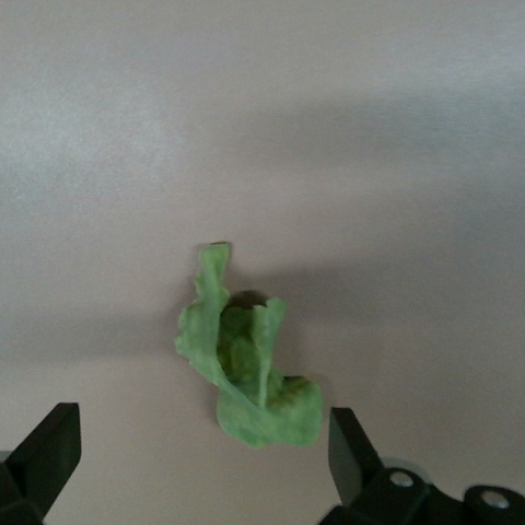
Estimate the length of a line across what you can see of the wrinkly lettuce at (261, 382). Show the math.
Physical size ~ 11.6 cm
Edges: (199, 271), (297, 444)
Apparent size = sqrt((297 - 199)**2 + (444 - 271)**2) = 199 px
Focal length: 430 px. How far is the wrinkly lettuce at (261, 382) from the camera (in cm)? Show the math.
Depth = focal length * physical size / apparent size = 430 * 11.6 / 199 = 25.1 cm
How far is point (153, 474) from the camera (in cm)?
29.5
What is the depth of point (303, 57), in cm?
21.8
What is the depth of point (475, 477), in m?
0.29
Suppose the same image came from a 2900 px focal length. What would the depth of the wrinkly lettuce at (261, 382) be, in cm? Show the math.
Depth = focal length * physical size / apparent size = 2900 * 11.6 / 199 = 169.0 cm
